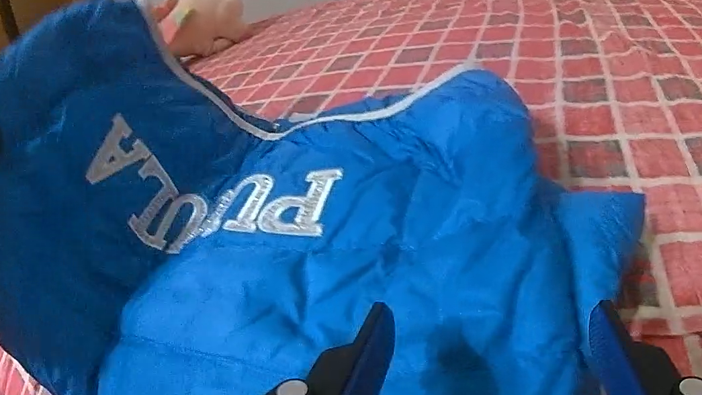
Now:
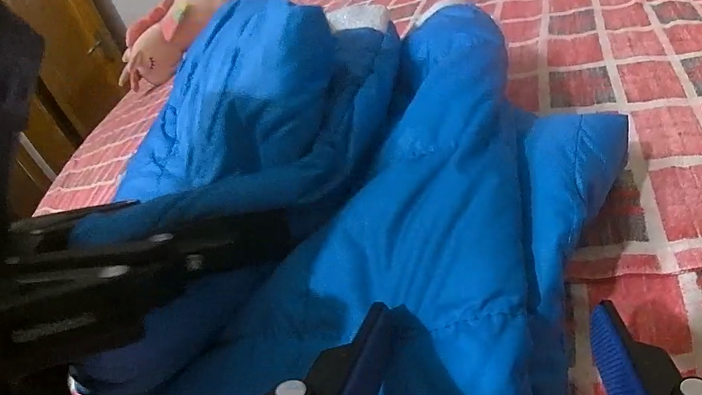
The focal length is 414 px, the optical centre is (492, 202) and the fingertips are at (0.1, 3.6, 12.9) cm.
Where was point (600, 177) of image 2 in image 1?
[628, 252]
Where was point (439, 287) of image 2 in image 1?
[509, 337]
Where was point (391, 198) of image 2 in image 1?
[458, 258]
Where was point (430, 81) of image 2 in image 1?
[477, 155]
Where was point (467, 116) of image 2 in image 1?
[516, 190]
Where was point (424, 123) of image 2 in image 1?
[484, 195]
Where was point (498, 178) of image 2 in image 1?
[549, 246]
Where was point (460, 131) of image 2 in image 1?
[512, 202]
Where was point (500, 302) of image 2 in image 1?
[559, 343]
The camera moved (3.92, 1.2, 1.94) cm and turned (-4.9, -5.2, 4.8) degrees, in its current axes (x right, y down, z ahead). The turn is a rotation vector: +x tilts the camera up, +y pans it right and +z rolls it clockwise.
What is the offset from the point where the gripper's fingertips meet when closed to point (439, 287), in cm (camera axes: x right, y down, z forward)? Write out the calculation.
In image 1: (509, 337)
Lens distortion: small
Without the rotation = (509, 337) rotated by (4.9, 5.2, -4.8) degrees = (556, 296)
Disparity in x = 556 - 439 = 117 px
Pixels from centre = 556 - 492 = 64 px
Depth = (focal length * move right - pixels from centre * move ahead) / disparity = (414 * 3.92 - 64 * 1.94) / 117 = (1622.88 - 124.16) / 117 = 1498.72 / 117 = 12.8 cm
Right of the camera = (x - centre x) * depth / focal length = (439 - 492) * 12.8 / 414 = -1.6 cm
Down from the camera = (y - centre y) * depth / focal length = (287 - 202) * 12.8 / 414 = 2.6 cm
From the fingertips = (right, down, depth) - fingertips = (-1.6, 2.6, 12.8) - (0.1, 3.6, 12.9) = (-1.7, -1.0, -0.1) cm
Between the fingers? yes
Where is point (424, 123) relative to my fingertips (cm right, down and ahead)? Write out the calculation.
In image 1: (484, 195)
Lens distortion: small
Without the rotation = (484, 195) rotated by (4.9, 5.2, -4.8) degrees = (520, 159)
Disparity in x = 520 - 424 = 96 px
Pixels from centre = 520 - 492 = 28 px
Depth = (focal length * move right - pixels from centre * move ahead) / disparity = (414 * 3.92 - 28 * 1.94) / 96 = (1622.88 - 54.32) / 96 = 1568.56 / 96 = 16.3 cm
Right of the camera = (x - centre x) * depth / focal length = (424 - 492) * 16.3 / 414 = -2.7 cm
Down from the camera = (y - centre y) * depth / focal length = (123 - 202) * 16.3 / 414 = -3.1 cm
From the fingertips = (right, down, depth) - fingertips = (-2.7, -3.1, 16.3) - (0.1, 3.6, 12.9) = (-2.8, -6.7, 3.4) cm
Between the fingers? no
